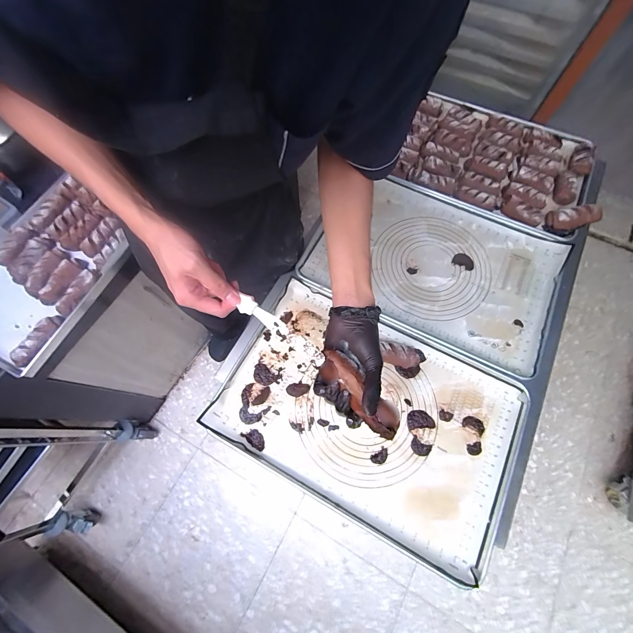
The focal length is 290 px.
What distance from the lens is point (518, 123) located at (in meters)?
0.848

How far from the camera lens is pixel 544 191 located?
0.776m

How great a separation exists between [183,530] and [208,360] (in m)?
0.664

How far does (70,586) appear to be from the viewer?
953mm

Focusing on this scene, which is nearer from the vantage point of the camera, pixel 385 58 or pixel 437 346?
pixel 385 58

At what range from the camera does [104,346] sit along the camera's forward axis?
2.979 feet

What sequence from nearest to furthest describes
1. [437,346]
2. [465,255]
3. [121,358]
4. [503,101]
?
1. [437,346]
2. [465,255]
3. [121,358]
4. [503,101]

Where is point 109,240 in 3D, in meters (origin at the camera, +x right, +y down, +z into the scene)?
(-0.517, -0.190, 0.732)

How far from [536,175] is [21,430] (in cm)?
153.2

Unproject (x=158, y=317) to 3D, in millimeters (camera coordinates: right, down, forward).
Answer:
(-569, 3, 1053)

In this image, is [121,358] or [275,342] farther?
[121,358]

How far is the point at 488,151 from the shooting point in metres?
0.829

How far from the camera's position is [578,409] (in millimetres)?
1203

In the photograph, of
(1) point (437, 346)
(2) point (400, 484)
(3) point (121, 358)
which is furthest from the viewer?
(3) point (121, 358)

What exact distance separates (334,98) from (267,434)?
1.895ft

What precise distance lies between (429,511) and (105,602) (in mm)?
1182

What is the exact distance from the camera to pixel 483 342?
67.9 cm

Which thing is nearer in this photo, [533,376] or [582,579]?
[533,376]

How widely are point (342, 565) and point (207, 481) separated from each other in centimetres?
59.8

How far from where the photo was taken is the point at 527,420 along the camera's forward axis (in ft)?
1.944

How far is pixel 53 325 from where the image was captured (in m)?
0.655

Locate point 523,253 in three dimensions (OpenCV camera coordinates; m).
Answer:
(0.527, -0.159, 0.747)

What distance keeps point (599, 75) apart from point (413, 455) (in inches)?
68.98
